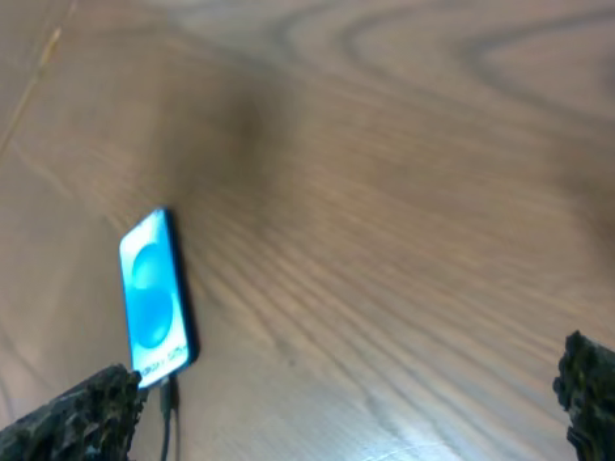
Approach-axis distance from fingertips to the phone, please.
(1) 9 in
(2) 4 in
1
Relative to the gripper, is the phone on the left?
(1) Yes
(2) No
1
